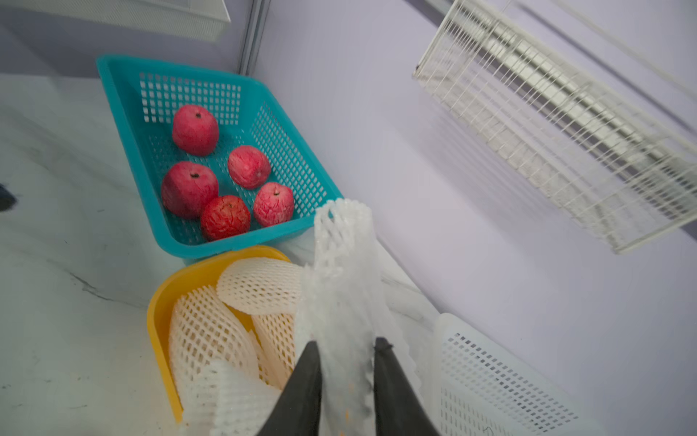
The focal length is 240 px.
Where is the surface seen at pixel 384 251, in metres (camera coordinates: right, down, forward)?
(0.091, 0.081, 0.553)

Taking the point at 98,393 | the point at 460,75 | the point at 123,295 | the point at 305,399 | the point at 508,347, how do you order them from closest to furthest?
1. the point at 305,399
2. the point at 98,393
3. the point at 123,295
4. the point at 460,75
5. the point at 508,347

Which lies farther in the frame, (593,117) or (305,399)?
(593,117)

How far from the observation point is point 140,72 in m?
0.388

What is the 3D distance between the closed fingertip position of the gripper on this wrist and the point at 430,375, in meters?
0.271

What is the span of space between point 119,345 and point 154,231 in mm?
125

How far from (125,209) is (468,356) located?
56.0 cm

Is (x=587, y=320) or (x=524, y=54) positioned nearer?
(x=524, y=54)

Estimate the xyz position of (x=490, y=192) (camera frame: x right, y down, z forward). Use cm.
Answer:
(25.6, -3.3, 42.8)

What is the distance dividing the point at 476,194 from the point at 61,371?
0.576 meters

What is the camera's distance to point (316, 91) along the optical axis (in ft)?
1.924

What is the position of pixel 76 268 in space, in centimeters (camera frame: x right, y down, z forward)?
(-30.8, 6.0, 28.0)

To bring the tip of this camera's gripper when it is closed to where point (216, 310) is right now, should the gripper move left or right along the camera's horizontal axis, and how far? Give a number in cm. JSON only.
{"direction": "left", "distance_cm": 14.2}

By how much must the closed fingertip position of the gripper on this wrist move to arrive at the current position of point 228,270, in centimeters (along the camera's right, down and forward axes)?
(-14.3, 1.5, 20.4)

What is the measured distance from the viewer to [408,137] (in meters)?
0.485

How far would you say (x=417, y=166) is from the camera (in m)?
0.491

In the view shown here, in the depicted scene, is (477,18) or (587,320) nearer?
(477,18)

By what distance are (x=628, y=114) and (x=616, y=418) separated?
1.544 ft

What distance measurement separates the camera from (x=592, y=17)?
291 millimetres

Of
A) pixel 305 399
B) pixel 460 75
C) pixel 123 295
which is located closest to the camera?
pixel 305 399

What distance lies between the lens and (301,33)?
567 millimetres

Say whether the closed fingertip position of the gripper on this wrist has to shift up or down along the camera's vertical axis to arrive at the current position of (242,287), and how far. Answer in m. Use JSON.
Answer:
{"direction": "down", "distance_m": 0.029}

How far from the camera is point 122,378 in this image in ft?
0.812

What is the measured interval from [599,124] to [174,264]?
0.567m

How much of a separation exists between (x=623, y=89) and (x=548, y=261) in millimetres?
242

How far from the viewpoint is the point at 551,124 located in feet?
1.146

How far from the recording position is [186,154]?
44.5 cm
